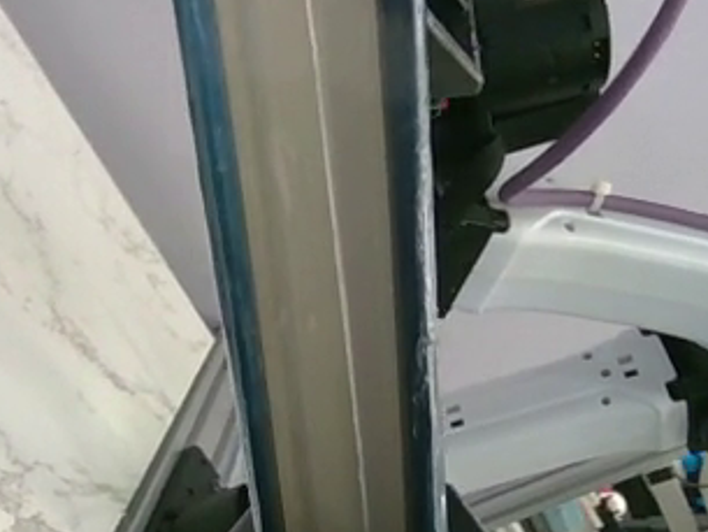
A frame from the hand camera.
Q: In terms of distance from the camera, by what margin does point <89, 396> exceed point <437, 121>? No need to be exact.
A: 216 millimeters
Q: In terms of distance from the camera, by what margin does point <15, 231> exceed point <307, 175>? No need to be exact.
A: 525 millimeters
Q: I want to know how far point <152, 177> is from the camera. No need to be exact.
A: 817 millimeters
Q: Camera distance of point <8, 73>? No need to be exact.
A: 702 millimeters
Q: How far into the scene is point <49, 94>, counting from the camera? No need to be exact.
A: 746 millimeters
